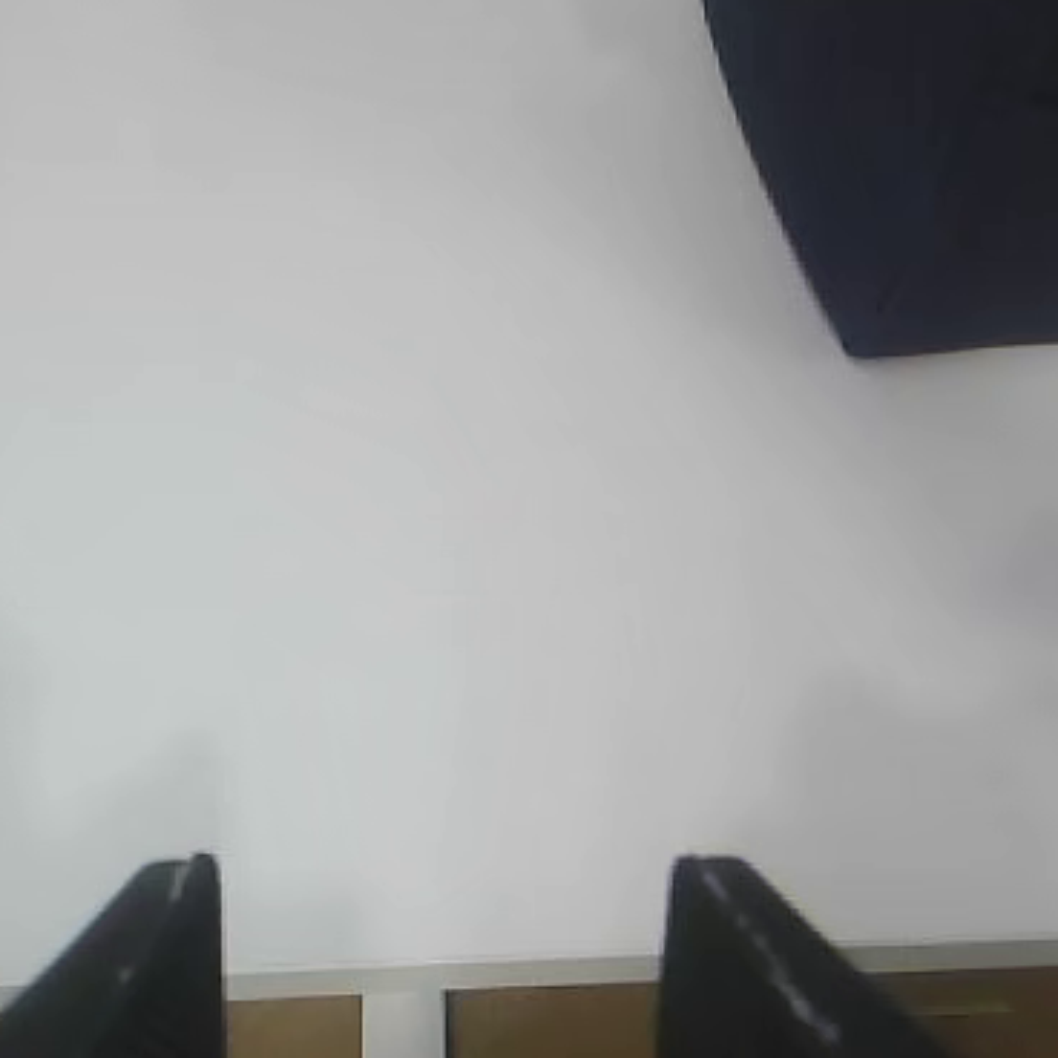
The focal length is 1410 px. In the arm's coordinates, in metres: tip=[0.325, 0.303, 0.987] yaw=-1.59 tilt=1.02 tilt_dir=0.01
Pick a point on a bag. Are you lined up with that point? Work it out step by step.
Bag: at (1022, 142)
Going straight down, the gripper lands: below the picture
Offset right in the picture ~ 0.130 m
Offset up in the picture ~ 0.235 m
Picture right, in the arm's axes = (cos(yaw), sin(yaw)) = (cos(-1.59), sin(-1.59)) = (-0.019, -1.000)
Picture up, in the arm's axes = (-sin(yaw), cos(yaw)) = (1.000, -0.019)
Move = offset right * picture right + offset up * picture up = 0.130 * (-0.019, -1.000) + 0.235 * (1.000, -0.019) = (0.233, -0.134) m
New position = tip + move = (0.325, 0.303) + (0.233, -0.134) = (0.558, 0.169) m
Distance to move = sqrt(0.233**2 + (-0.134)**2) = 0.269 m
Lined up (within 0.02 m)? 0.269 >= 0.02, so no
